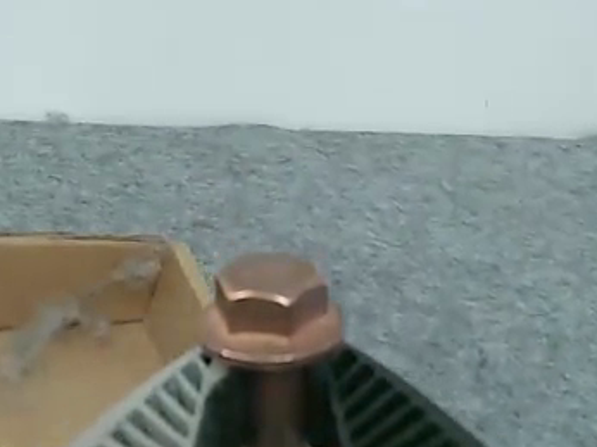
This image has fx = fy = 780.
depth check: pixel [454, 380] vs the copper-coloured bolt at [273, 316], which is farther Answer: Pixel [454, 380]
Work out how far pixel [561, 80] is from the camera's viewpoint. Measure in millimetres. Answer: 593 millimetres
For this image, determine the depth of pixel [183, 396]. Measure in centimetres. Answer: 10.7 centimetres
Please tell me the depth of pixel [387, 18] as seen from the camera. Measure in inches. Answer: 19.5 inches
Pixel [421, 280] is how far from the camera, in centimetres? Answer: 36.4 centimetres
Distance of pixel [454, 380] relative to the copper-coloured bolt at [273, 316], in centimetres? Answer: 21.4 centimetres
